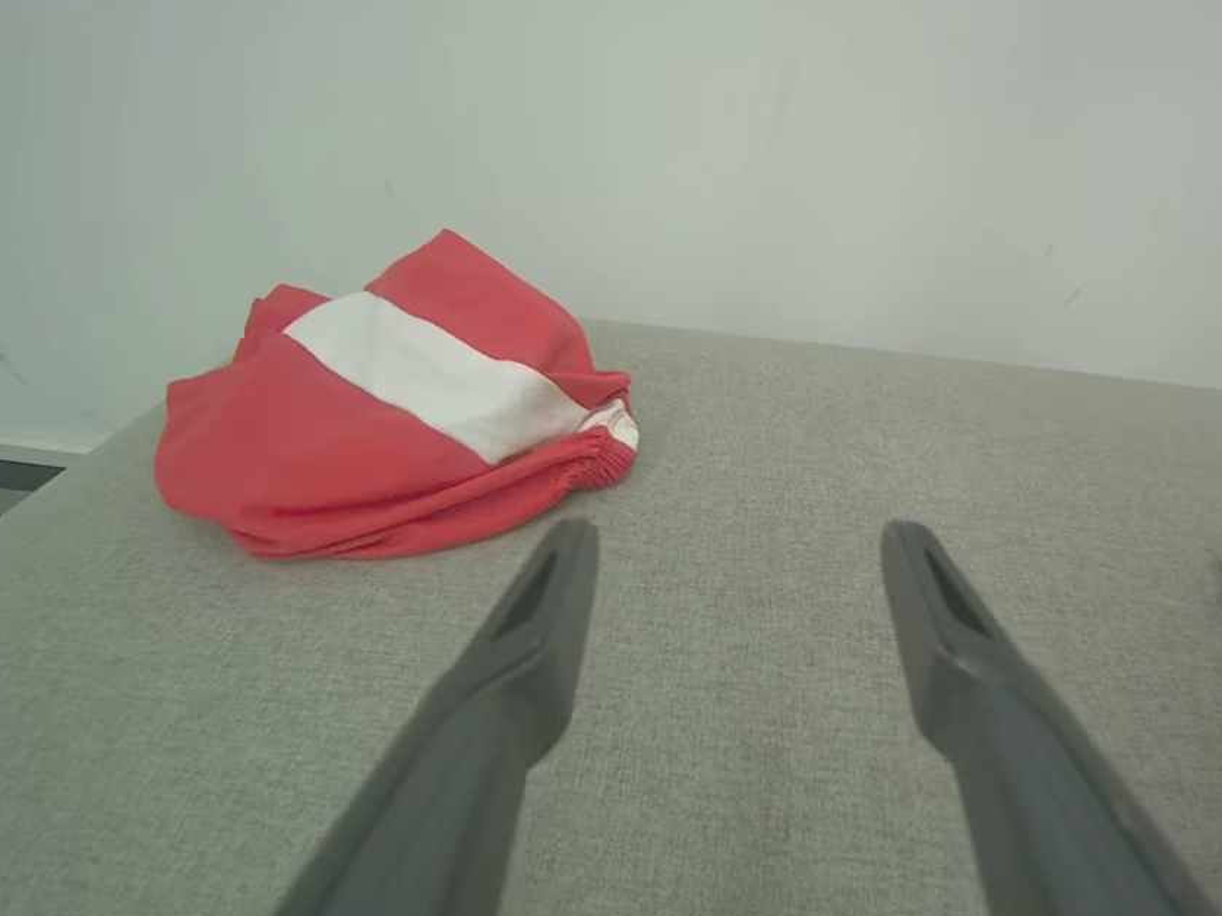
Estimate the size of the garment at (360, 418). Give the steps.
Real size ≈ 17.1 cm
Endpoints: (157, 485), (587, 344)
Apparent size = √((587 - 157)² + (485 - 344)²) = 453 px
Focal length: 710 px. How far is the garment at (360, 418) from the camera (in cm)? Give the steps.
Distance from the camera = focal length · real size / apparent size = 710 · 17.1 / 453 = 26.8 cm
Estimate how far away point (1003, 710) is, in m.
0.08
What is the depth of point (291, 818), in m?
0.18
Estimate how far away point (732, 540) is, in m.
0.27
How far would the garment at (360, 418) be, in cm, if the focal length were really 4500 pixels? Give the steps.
Distance from the camera = focal length · real size / apparent size = 4500 · 17.1 / 453 = 169.9 cm
